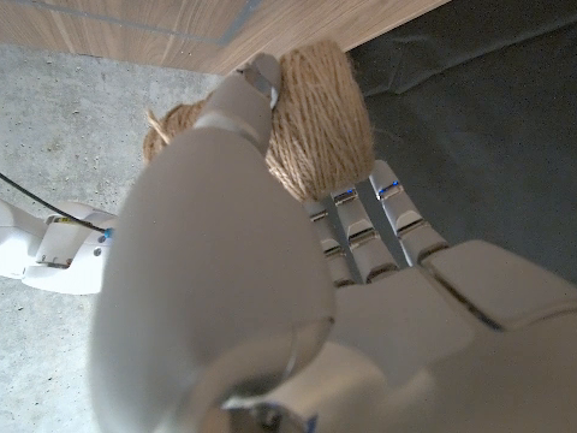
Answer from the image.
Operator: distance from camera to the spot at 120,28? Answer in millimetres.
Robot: 515
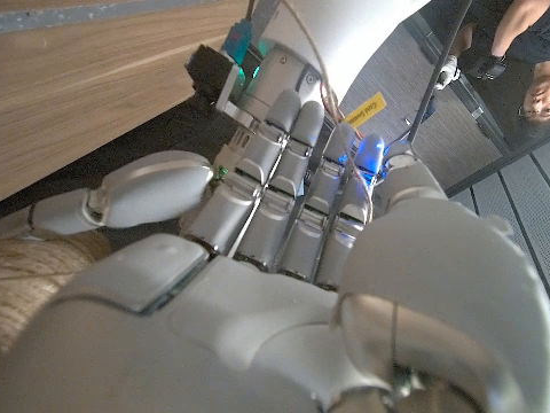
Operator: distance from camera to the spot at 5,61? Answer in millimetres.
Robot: 321
